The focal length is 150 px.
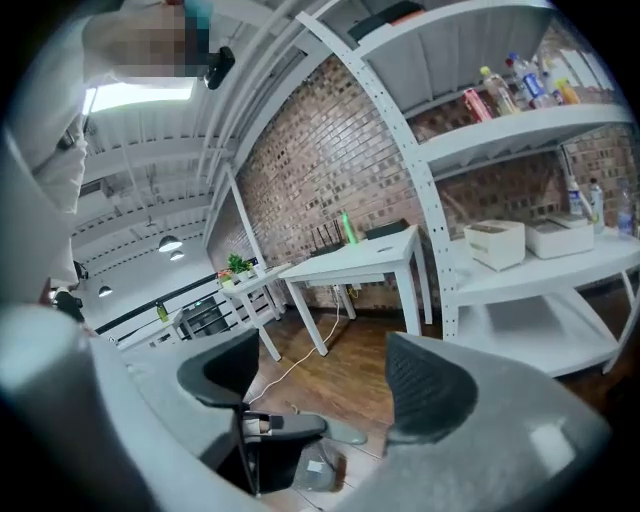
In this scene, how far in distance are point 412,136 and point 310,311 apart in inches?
78.19

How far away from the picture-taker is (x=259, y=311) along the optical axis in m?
2.229

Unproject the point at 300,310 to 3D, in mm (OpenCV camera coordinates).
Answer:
(-141, 369, 1051)

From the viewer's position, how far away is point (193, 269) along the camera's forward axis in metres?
4.635

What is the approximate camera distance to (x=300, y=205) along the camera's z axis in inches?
57.60

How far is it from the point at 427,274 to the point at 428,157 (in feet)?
2.852

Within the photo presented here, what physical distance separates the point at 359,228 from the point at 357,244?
22.2 centimetres

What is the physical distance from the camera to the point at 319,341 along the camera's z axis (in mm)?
1083

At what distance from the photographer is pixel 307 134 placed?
43.80 inches

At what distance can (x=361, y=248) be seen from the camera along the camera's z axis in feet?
2.689

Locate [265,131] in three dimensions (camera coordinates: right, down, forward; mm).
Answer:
(-637, -1497, 1394)

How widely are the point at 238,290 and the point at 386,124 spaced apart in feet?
5.222

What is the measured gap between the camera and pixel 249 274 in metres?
1.422

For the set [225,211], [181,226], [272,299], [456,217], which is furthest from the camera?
[181,226]

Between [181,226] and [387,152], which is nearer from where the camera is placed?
[387,152]

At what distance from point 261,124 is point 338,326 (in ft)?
8.008

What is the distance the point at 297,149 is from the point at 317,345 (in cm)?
173.5

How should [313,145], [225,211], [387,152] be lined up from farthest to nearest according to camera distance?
[225,211] → [313,145] → [387,152]

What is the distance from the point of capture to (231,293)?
1.167 meters

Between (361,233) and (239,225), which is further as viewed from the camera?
(239,225)

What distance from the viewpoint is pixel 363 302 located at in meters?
1.371

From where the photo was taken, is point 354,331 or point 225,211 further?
point 225,211

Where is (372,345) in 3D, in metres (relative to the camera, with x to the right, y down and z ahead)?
(0.395, 0.650, 1.014)
